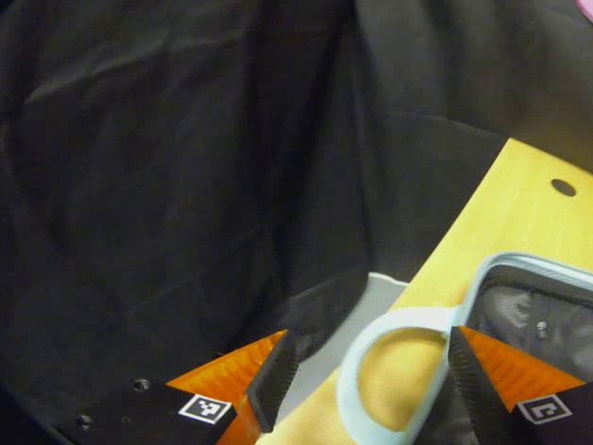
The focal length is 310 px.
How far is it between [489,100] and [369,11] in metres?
0.337

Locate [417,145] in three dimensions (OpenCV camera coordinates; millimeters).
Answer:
(285, -214, 661)

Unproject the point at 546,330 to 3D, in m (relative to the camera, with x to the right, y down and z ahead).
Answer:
(0.211, 0.116, 0.183)

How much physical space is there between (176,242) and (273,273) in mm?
304

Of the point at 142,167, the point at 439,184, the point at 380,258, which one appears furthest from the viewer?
the point at 380,258

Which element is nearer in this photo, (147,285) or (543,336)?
(543,336)

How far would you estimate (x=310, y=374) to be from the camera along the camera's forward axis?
2.993 feet

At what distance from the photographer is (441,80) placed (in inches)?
20.65

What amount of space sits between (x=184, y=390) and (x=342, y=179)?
0.702 metres

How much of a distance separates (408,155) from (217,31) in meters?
0.551

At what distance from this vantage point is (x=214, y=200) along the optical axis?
1.638 ft

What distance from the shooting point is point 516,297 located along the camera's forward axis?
21.6 centimetres

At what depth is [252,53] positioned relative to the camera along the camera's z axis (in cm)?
39.4

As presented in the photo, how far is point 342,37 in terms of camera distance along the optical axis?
1.673ft

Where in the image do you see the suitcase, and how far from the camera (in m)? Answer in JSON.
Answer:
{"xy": [575, 275], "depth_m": 0.182}

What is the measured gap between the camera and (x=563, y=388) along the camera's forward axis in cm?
5.3

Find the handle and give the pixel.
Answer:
[352,402]

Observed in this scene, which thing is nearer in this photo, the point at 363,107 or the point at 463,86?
the point at 463,86

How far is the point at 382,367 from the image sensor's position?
0.697ft
